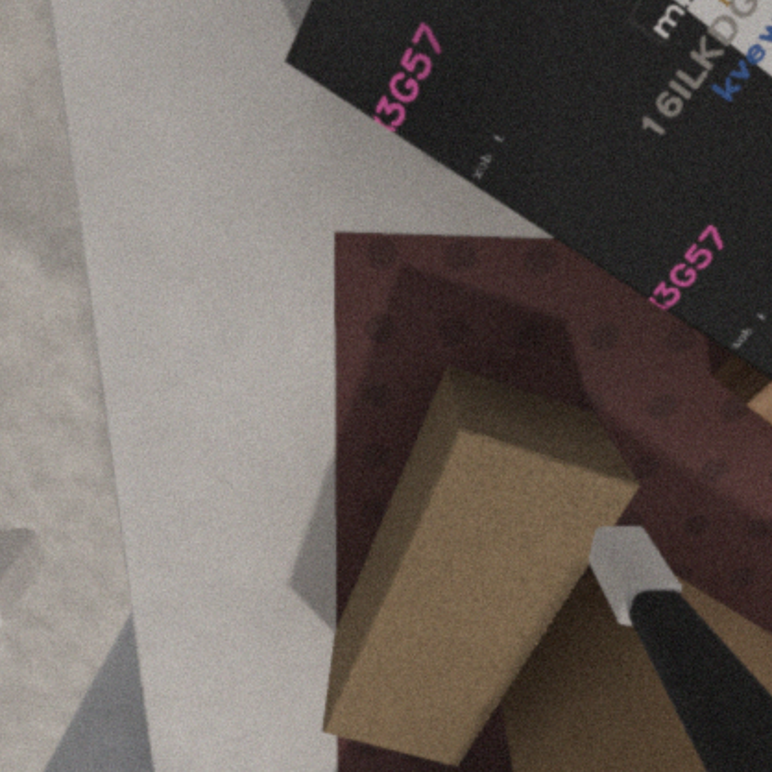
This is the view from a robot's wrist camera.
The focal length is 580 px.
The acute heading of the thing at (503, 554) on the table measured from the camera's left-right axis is 71 degrees.
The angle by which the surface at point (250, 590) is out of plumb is 90 degrees.
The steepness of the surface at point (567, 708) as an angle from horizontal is 90 degrees.
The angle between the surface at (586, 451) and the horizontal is 90 degrees.
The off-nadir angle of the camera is 24 degrees.
